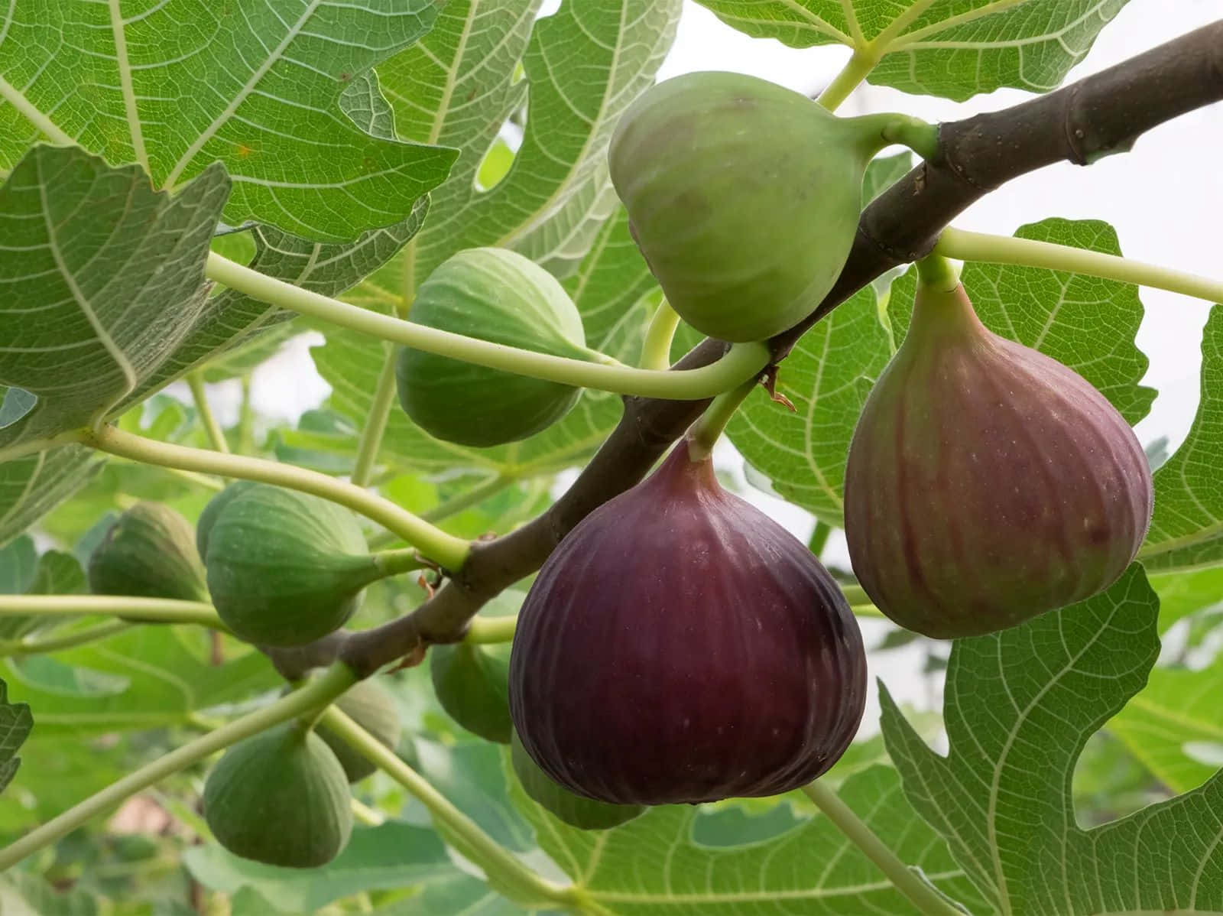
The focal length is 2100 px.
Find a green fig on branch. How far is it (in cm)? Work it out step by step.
Pixel: (745, 195)
Edge pixels: (630, 214), (933, 153)
Span in pixels = √((933 - 630)² + (214 - 153)²) = 309 px
True span ≈ 4.2 cm
Distance from the camera = focal length · true span / span in pixels = 2100 · 4.2 / 309 = 28.5 cm
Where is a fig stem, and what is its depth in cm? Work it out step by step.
Pixel: (495, 351)
Edge pixels: (207, 273), (764, 366)
Span in pixels = √((764 - 207)² + (366 - 273)²) = 565 px
True span ≈ 8.5 cm
Distance from the camera = focal length · true span / span in pixels = 2100 · 8.5 / 565 = 31.6 cm
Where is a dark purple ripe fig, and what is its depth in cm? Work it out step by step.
Pixel: (684, 651)
Edge pixels: (515, 638), (865, 665)
Span in pixels = √((865 - 515)² + (665 - 638)²) = 351 px
True span ≈ 5.3 cm
Distance from the camera = focal length · true span / span in pixels = 2100 · 5.3 / 351 = 31.7 cm
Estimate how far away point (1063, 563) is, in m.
0.305
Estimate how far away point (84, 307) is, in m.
0.300
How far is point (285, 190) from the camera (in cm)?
33.2
